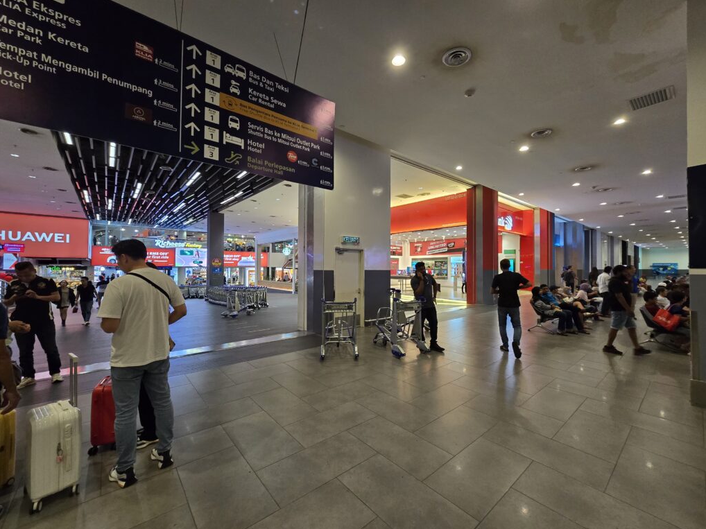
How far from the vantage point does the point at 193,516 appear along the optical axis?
168cm

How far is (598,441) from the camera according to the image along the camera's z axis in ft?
7.92

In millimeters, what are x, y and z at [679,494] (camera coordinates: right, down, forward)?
(2081, 1467, 1839)

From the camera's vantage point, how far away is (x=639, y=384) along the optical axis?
11.9ft

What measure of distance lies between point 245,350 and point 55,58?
14.3 feet

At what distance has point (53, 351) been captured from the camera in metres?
3.69

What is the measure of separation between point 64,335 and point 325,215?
6.60 metres

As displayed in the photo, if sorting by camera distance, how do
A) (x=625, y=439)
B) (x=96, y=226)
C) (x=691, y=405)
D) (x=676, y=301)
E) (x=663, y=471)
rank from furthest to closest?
(x=96, y=226), (x=676, y=301), (x=691, y=405), (x=625, y=439), (x=663, y=471)

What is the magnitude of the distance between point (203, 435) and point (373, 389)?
5.95 feet

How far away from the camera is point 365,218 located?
24.1 ft

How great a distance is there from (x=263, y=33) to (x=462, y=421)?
16.7 ft

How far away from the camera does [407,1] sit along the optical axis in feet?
10.7

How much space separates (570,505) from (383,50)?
5.04 m

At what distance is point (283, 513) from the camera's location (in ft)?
5.58

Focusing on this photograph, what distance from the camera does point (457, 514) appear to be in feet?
5.58

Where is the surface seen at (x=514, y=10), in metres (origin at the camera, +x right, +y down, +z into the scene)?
(1.87, -2.94, 3.35)

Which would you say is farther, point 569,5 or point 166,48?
point 569,5

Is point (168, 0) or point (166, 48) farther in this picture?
point (168, 0)

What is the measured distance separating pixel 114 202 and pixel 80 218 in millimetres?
4438

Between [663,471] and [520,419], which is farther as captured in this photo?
[520,419]

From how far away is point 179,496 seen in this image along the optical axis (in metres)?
1.83

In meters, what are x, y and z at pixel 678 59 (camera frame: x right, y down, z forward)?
(4.64, -2.92, 4.13)

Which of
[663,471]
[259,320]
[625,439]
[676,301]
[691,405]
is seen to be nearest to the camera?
[663,471]
